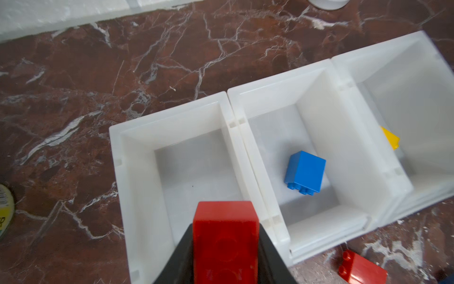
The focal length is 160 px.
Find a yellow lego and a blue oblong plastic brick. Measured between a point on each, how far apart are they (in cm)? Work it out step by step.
Yellow lego: pixel (391, 135), depth ≈ 20.0 cm
Blue oblong plastic brick: pixel (306, 165), depth ≈ 19.1 cm
Difference in the image plane ≈ 11.7 cm
Depth difference = 20.0 − 19.1 = 0.9 cm
Total distance = √(difference in the image plane² + depth difference²) = √(11.7² + 0.9²) = 11.7 cm
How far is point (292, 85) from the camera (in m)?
0.18
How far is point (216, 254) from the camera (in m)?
0.07
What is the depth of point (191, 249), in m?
0.07
